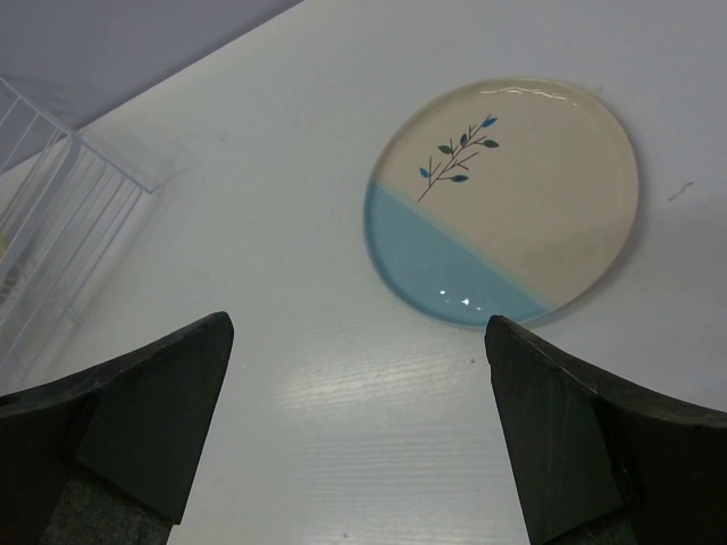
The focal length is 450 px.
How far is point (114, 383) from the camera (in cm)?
8.7
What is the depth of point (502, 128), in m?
0.357
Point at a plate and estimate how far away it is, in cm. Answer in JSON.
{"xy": [503, 192], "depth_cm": 34.2}
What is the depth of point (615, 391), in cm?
8.4
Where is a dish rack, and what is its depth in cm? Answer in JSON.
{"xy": [66, 199], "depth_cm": 63.9}
